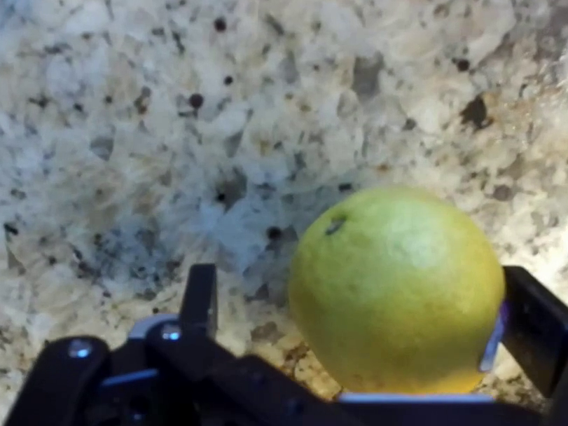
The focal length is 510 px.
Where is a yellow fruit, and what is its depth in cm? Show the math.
Location: (397, 283)
Edges: (288, 285), (505, 293)
Size in pixels = sqrt((505 - 288)^2 + (293 - 285)^2) = 217 px
Real size ≈ 5.6 cm
Depth = focal length * real size / size in pixels = 510 * 5.6 / 217 = 13.2 cm
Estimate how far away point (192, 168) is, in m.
0.155
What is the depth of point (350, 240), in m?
0.129
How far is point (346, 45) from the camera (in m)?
0.146
